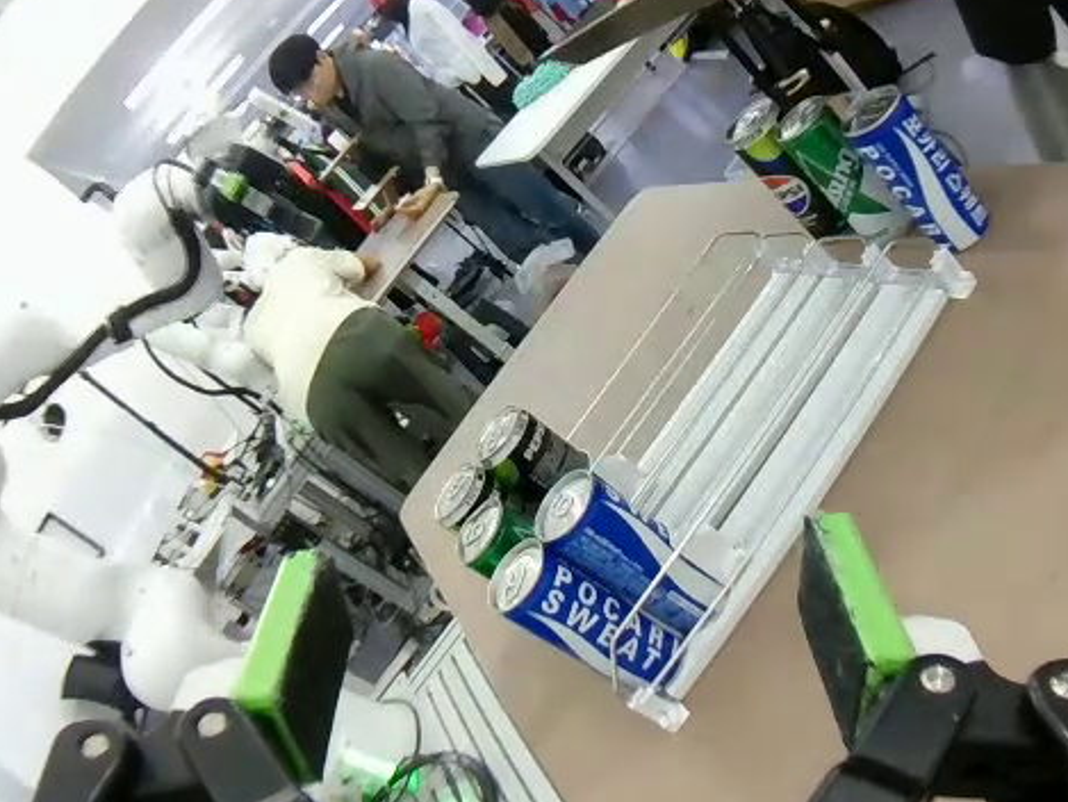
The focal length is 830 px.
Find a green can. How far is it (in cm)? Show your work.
Location: (497, 527)
Opposite edges: (465, 563), (516, 511)
Size in pixels = √((516 − 465)² + (563 − 511)²) = 73 px
Real size ≈ 5.1 cm
Distance from the camera = focal length × real size / size in pixels = 830 × 5.1 / 73 = 58.0 cm
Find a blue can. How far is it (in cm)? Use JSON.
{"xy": [886, 128], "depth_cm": 53.6}
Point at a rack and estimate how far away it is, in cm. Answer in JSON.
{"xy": [750, 390], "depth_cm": 67.1}
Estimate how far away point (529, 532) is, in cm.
56.9
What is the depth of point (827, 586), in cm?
13.3
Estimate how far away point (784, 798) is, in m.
0.403
